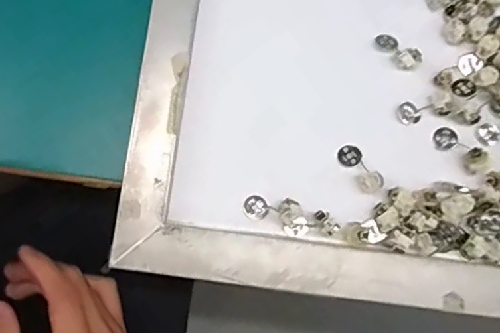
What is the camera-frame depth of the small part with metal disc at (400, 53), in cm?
35.4
